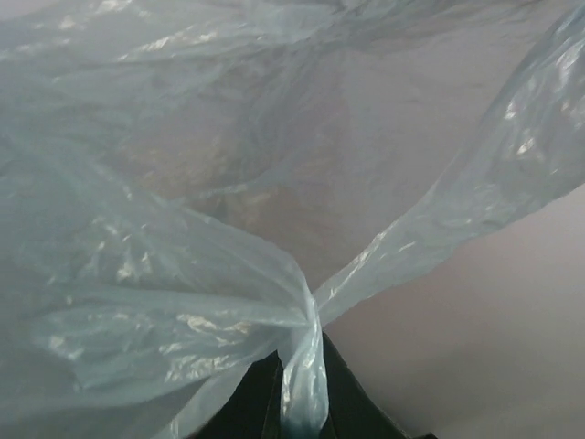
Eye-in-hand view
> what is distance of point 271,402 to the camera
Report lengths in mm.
59mm
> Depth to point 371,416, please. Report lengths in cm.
5.3cm
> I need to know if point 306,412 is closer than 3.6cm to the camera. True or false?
false
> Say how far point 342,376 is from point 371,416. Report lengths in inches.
0.5in
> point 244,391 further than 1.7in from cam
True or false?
true
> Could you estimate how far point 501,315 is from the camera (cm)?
41.1cm
